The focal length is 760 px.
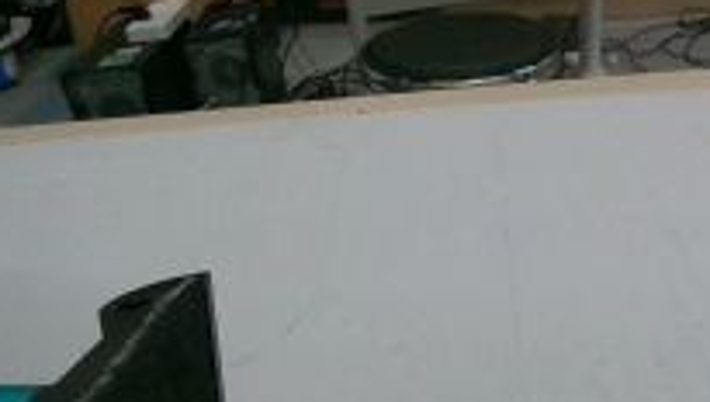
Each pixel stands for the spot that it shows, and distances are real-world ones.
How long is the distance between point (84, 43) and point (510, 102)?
2521mm

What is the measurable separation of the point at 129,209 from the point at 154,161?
5.1 centimetres

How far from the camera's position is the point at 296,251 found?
302 millimetres

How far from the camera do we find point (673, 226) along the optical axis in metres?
0.27

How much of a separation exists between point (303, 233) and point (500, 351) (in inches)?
4.36

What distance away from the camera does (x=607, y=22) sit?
2443mm

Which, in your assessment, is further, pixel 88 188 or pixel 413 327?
pixel 88 188

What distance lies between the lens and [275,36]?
1955mm

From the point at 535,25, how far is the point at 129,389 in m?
1.22

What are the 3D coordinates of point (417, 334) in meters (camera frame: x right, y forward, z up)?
(0.021, 0.243, -0.044)

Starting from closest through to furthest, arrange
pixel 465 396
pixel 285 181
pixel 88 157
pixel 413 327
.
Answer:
1. pixel 465 396
2. pixel 413 327
3. pixel 285 181
4. pixel 88 157

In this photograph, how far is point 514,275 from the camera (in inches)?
10.33

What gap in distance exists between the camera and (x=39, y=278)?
12.42 inches

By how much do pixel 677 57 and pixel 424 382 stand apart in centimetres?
211.6

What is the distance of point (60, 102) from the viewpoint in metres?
2.59

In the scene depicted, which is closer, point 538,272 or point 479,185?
point 538,272

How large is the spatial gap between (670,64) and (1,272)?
2055mm

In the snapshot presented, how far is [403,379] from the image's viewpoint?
22.5cm

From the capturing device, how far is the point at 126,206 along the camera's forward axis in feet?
1.19

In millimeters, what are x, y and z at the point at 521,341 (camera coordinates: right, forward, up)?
(53, 232, -44)

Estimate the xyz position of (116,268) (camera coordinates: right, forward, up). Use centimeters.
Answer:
(-9.5, 31.3, -2.8)

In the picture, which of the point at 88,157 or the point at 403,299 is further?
the point at 88,157

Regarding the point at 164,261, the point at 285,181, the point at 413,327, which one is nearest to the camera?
the point at 413,327
